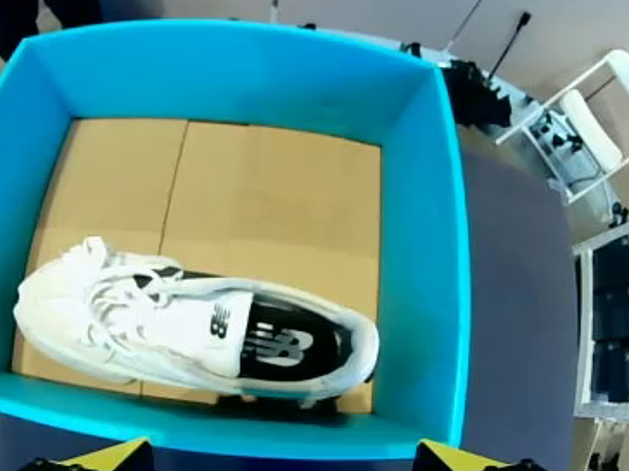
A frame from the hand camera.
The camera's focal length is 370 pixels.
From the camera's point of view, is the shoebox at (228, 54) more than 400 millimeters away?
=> no
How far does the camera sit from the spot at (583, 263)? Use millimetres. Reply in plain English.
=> Relative to the camera, the spot at (583, 263) sits at a depth of 1364 millimeters.
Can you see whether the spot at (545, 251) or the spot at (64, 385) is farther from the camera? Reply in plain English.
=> Of the spot at (545, 251) and the spot at (64, 385), the camera is farther from the spot at (545, 251).
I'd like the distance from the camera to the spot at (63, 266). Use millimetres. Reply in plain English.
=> The spot at (63, 266) sits 230 millimeters from the camera.
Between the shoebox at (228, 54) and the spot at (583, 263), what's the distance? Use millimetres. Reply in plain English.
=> The Euclidean distance from the shoebox at (228, 54) to the spot at (583, 263) measures 1721 millimeters.
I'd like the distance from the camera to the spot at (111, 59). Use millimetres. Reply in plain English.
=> The spot at (111, 59) is at a depth of 269 millimeters.
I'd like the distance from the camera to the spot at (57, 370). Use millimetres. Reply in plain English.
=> Along the camera's viewing axis, the spot at (57, 370) is 253 millimeters out.
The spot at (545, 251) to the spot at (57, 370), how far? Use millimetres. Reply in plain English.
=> distance from the spot at (545, 251) to the spot at (57, 370) is roughly 582 millimeters
